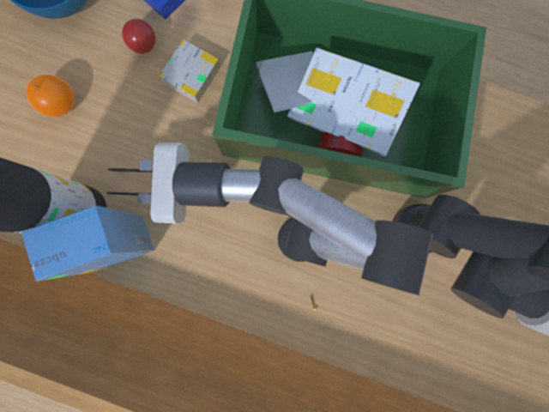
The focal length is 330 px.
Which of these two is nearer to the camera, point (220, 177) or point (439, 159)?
point (220, 177)

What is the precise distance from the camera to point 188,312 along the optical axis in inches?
35.48

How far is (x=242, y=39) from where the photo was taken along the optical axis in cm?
50.1

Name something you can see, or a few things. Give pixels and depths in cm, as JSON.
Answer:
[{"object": "box", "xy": [190, 70], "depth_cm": 58.8}, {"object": "tile", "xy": [285, 80], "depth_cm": 55.9}, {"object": "book", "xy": [353, 100], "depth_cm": 52.9}, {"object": "ball", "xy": [138, 36], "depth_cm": 56.8}]

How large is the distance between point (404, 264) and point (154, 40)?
22.16 inches

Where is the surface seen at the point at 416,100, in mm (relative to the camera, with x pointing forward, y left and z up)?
(624, -269, 199)

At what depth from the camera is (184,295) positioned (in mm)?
572

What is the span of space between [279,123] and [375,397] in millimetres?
672

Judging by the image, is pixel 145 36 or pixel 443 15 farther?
pixel 443 15

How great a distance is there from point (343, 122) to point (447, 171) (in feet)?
0.594

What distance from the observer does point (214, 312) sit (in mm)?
571

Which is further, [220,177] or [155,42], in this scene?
[155,42]

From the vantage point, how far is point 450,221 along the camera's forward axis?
18.21 inches

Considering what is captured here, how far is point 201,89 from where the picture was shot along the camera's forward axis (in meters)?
0.593

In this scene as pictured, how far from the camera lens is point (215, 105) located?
612 millimetres

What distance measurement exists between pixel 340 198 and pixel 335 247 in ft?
0.760

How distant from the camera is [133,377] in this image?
0.481 m

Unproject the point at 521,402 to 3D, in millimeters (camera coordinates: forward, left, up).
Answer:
(572, -429, -341)
